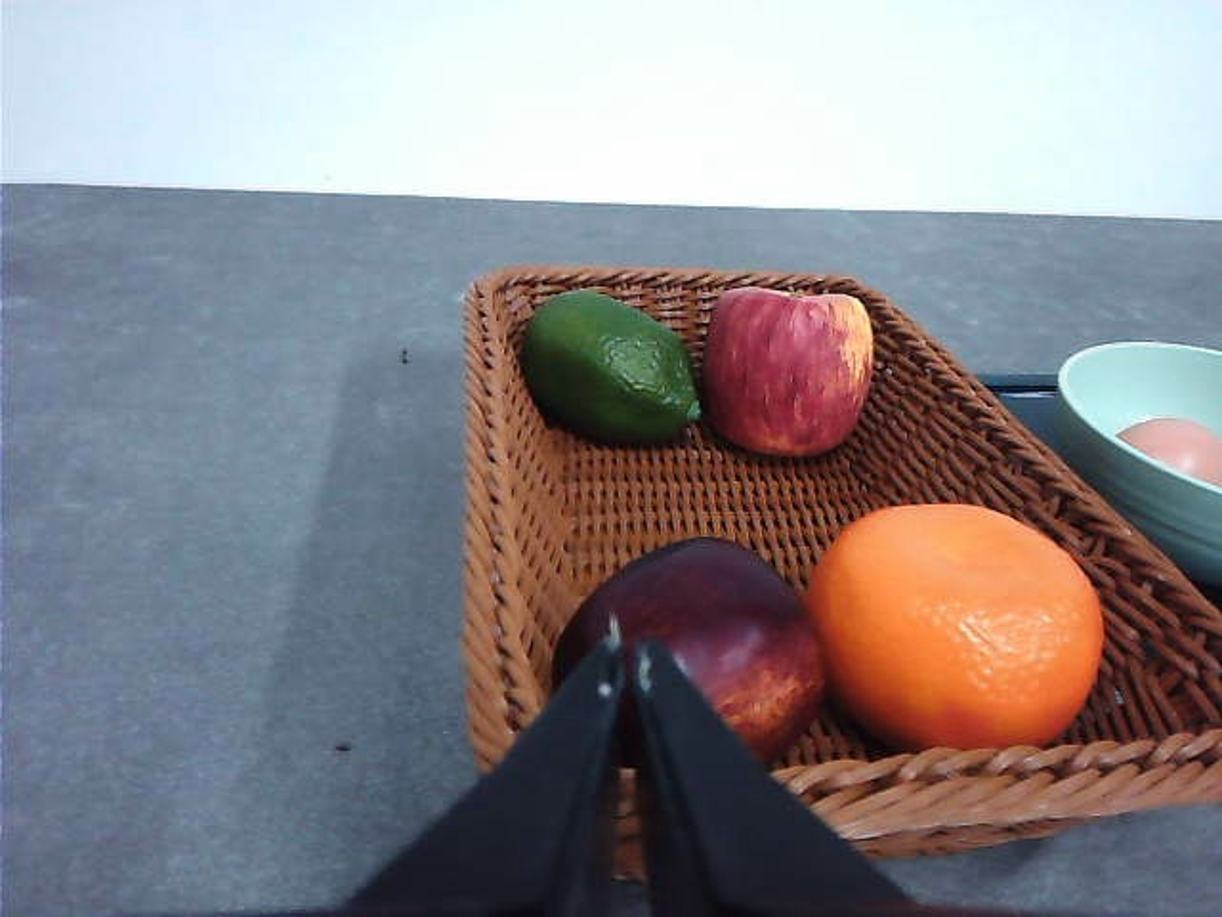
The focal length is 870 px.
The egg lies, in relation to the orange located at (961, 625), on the right side of it in the image.
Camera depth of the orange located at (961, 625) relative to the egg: closer.
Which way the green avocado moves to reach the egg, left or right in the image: right.
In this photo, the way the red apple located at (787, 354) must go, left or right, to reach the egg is right.
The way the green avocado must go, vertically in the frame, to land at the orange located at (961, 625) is down.
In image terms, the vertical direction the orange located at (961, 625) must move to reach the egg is up.
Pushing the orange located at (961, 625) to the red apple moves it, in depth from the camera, farther
